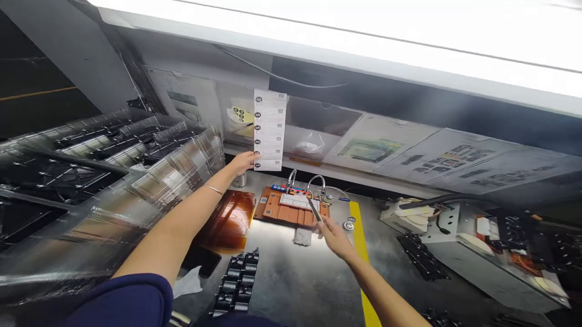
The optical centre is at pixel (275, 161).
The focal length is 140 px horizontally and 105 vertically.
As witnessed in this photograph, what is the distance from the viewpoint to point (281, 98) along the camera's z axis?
15.44 inches

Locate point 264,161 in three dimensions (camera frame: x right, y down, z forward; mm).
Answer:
(-37, 1, 469)

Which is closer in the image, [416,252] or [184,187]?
[184,187]

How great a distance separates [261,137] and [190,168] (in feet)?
0.75

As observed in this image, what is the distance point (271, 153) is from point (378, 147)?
361mm

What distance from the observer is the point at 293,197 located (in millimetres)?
615

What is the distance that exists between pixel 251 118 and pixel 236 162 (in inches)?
7.91

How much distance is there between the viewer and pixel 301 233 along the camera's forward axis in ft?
1.89

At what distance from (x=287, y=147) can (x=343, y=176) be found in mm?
347

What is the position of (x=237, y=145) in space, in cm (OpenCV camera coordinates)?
(-17.4, -9.5, 65.6)

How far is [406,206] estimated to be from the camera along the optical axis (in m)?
0.67

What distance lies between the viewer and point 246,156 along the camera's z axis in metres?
0.44

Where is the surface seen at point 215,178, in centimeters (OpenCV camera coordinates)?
(-16.0, 6.0, 38.2)

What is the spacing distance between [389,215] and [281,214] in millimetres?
525

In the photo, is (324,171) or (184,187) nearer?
(184,187)

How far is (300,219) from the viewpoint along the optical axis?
0.57 m

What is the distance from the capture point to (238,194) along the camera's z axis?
0.71m

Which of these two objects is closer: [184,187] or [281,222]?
[184,187]

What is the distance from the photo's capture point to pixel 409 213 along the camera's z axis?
642 mm

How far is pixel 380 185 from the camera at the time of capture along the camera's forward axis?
709mm

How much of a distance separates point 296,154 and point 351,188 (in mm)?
481
